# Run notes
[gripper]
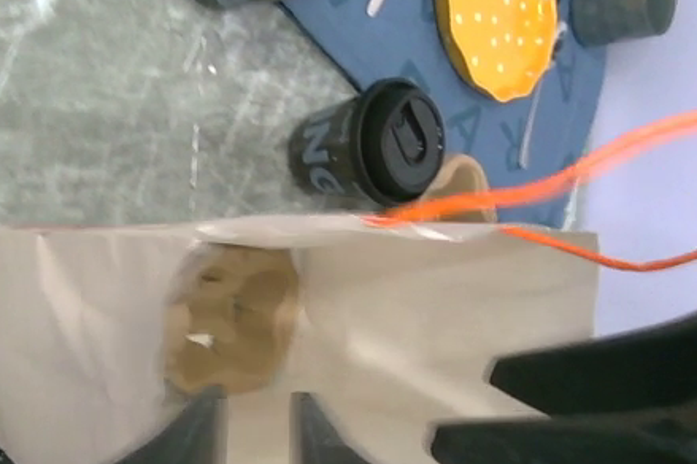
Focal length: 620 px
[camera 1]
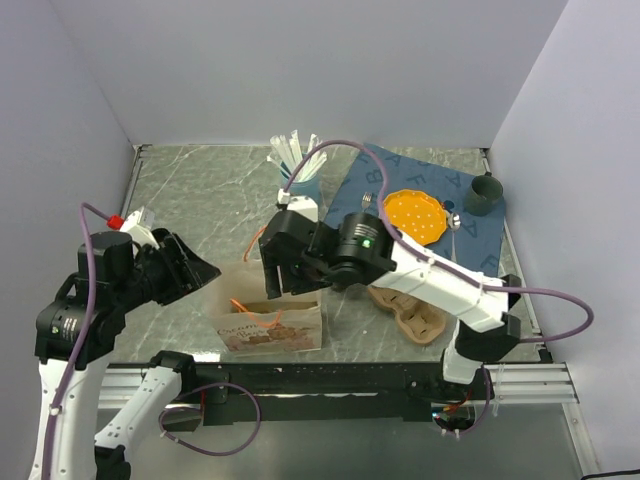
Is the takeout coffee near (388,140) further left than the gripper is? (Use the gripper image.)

No

